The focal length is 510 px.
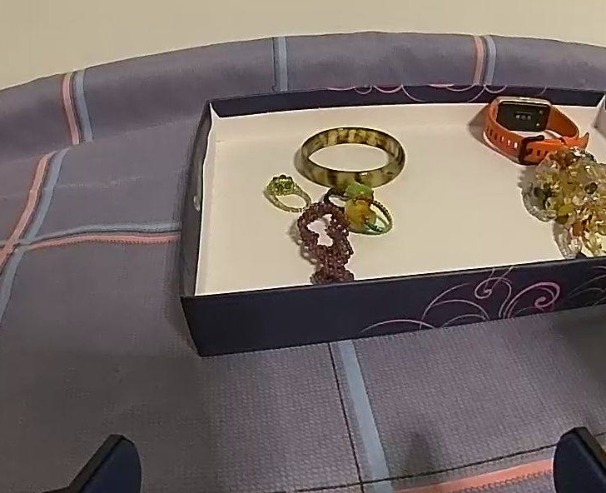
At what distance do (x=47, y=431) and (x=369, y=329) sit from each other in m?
0.133

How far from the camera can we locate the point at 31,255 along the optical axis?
0.251m

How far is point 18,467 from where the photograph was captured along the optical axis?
0.508 ft

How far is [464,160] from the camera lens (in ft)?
1.000

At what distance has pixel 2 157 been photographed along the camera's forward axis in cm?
38.0

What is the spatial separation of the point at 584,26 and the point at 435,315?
38.1 centimetres

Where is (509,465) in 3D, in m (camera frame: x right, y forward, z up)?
(0.069, 0.150, -0.073)

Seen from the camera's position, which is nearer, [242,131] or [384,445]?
[384,445]

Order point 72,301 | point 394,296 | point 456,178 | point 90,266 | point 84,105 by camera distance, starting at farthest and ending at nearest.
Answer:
point 84,105
point 456,178
point 90,266
point 72,301
point 394,296

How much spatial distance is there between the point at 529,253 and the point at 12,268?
0.878 ft

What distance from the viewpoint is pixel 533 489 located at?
0.141m

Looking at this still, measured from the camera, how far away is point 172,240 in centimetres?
25.7

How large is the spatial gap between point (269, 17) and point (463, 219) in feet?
0.787

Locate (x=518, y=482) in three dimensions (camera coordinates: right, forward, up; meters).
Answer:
(0.070, 0.144, -0.077)

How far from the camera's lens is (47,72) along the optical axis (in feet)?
1.250

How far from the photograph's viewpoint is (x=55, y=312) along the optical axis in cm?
21.8

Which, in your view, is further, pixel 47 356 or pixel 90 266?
pixel 90 266

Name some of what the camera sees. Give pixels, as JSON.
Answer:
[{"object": "mottled bangle", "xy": [353, 156]}, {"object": "purple bead string", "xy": [328, 239]}]
